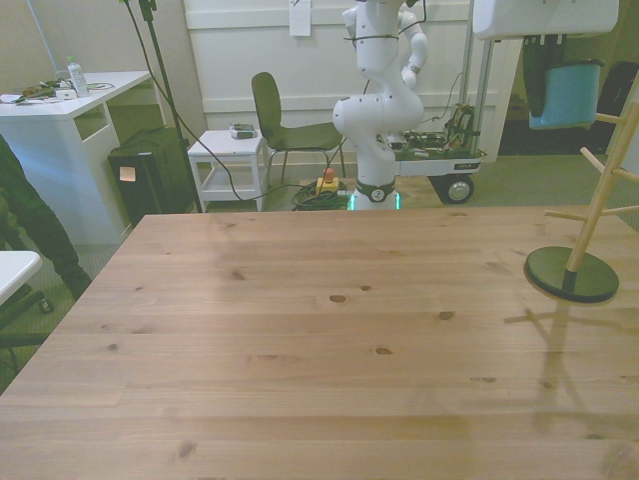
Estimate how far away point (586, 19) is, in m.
0.505
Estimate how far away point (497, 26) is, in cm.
47.7
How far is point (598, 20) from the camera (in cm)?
51.0
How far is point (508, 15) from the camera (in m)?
0.476
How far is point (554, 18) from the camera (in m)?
0.493
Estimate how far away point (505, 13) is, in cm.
47.5
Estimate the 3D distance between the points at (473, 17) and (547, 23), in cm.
9.2
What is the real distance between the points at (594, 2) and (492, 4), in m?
0.153
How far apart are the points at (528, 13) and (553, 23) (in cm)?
4.1
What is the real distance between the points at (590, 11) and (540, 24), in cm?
7.6
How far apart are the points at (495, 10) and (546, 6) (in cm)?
7.5
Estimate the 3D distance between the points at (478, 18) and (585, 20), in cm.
14.6
